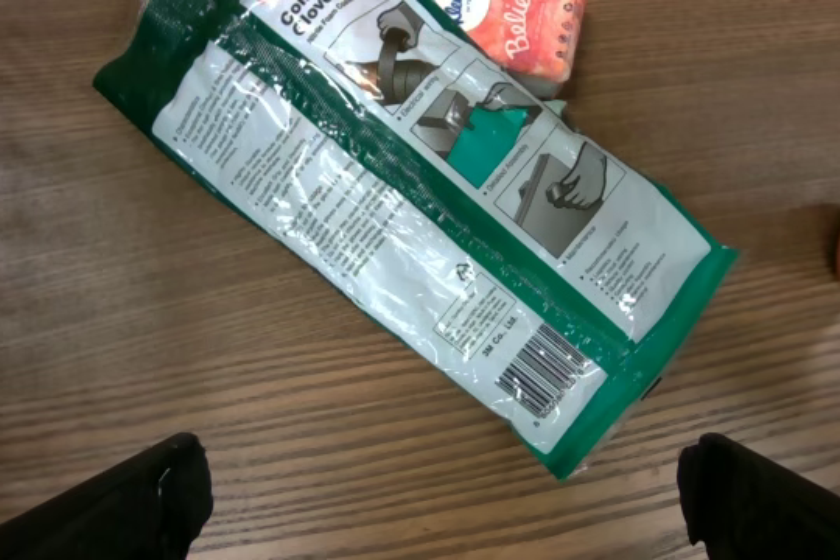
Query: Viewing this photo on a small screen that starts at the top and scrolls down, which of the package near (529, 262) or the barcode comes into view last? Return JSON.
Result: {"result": "the barcode"}
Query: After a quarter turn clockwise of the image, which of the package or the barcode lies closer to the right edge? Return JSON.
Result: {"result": "the package"}
